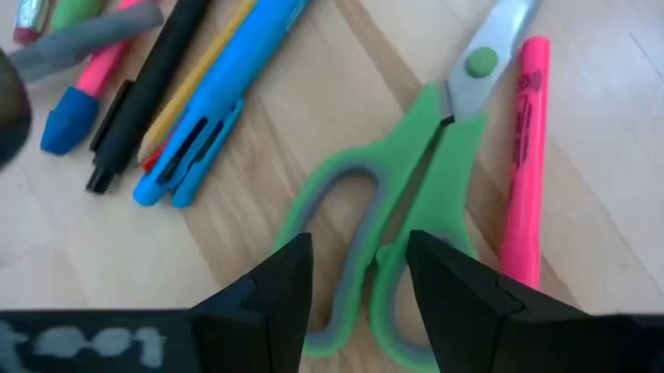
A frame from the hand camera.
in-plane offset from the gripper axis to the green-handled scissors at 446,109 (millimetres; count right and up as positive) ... [29, 42]
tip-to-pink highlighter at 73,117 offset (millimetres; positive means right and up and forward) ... [-103, 39, 22]
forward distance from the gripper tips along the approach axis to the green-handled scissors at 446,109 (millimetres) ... 24
